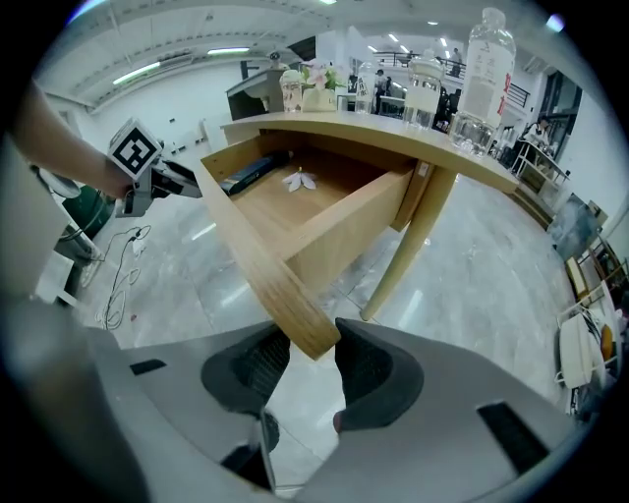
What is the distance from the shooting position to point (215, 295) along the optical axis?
47.5 centimetres

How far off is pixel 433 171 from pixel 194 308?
727mm

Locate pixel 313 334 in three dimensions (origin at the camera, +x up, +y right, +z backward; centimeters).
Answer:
(-4.7, -0.1, -7.5)

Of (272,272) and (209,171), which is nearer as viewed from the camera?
(272,272)

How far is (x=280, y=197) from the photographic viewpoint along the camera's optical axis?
0.774 feet

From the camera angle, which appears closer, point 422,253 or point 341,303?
point 341,303

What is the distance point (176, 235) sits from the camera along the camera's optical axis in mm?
695

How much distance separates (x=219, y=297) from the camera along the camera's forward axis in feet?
1.545

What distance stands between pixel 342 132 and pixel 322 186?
11.3 cm

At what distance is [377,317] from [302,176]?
1.473ft

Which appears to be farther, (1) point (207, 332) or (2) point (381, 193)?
(1) point (207, 332)

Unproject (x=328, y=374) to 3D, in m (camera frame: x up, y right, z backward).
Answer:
(-0.342, 0.039, -0.329)

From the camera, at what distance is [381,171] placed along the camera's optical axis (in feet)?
0.833

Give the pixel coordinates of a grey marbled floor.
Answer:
[473, 294]

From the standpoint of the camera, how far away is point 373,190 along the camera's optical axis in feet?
0.416

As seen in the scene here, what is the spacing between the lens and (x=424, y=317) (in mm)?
409

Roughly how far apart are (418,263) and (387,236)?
0.591 feet

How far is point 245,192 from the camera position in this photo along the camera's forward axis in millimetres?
261
